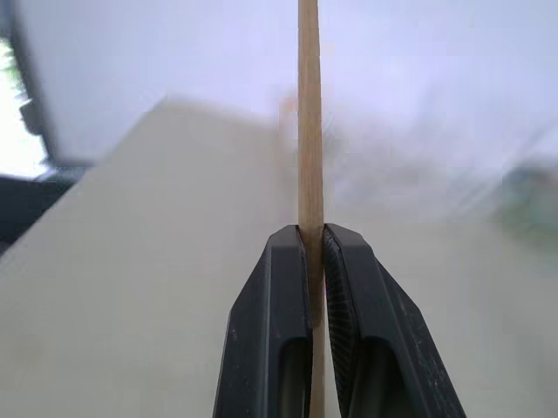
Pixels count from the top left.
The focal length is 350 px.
Identify whichever of the point at (369,271) and the point at (74,84) lies farther from the camera. Reply in plain English.
Of the point at (369,271) and the point at (74,84), the more distant from the viewpoint is the point at (74,84).
please estimate depth for the point at (360,395)
Reply in plain English.
The point at (360,395) sits 64 millimeters from the camera.
Which has the lower depth value, the point at (78,67) or the point at (308,137)? Reply in plain English.
Between the point at (78,67) and the point at (308,137), the one closer to the camera is the point at (308,137).
i need the depth for the point at (343,313)
Reply in plain English.
The distance between the camera and the point at (343,313) comes out to 66 millimeters.
What is the depth value of the point at (65,140)? Reply in plain English.
The point at (65,140) sits 894 millimeters from the camera.
Report the point-to-point distance between the point at (343,313) and the point at (360,395). Reply in plain English.
distance from the point at (343,313) to the point at (360,395) is roughly 15 millimeters
